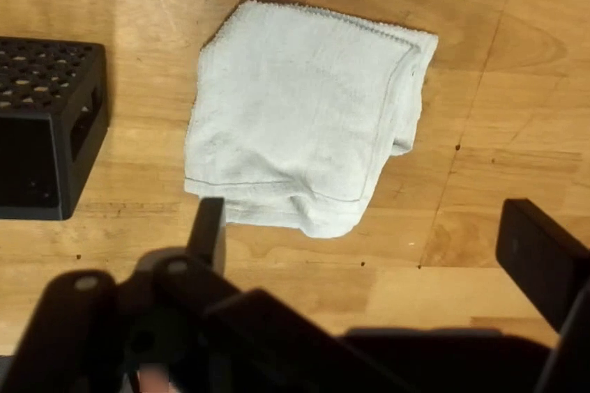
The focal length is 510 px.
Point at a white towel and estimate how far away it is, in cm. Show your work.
Position in the image: (312, 71)
Edge pixels: (278, 226), (327, 11)
Apparent span = sqrt((327 - 278)**2 + (226 - 11)**2) = 221 px
Physical span ~ 20.0 cm
Depth = focal length * physical span / apparent span = 510 * 20.0 / 221 = 46.2 cm
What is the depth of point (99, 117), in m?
0.41
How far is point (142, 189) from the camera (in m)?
0.49
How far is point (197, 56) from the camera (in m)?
0.43
